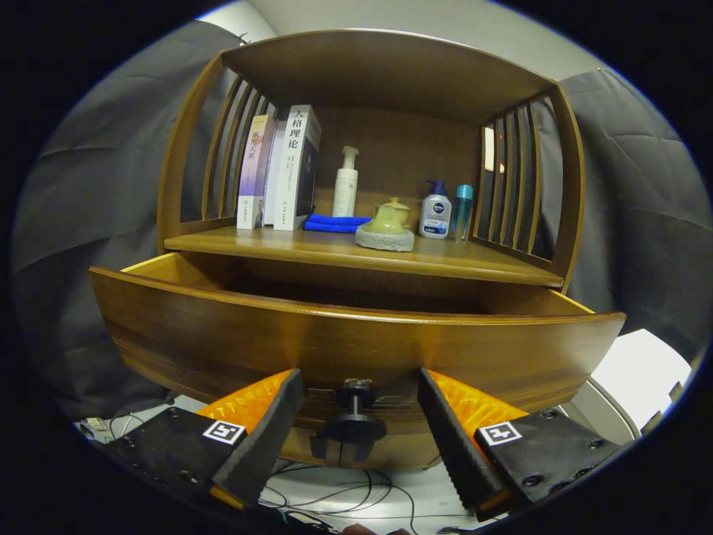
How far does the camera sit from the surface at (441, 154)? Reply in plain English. Looking through the camera, the surface at (441, 154) is about 523 millimeters away.
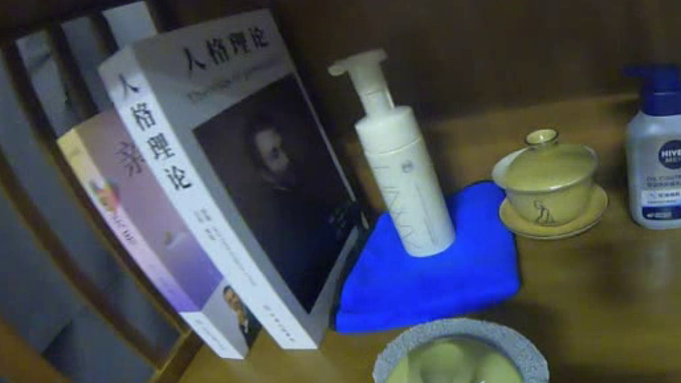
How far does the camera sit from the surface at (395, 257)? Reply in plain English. Looking through the camera, the surface at (395, 257) is about 329 millimeters away.
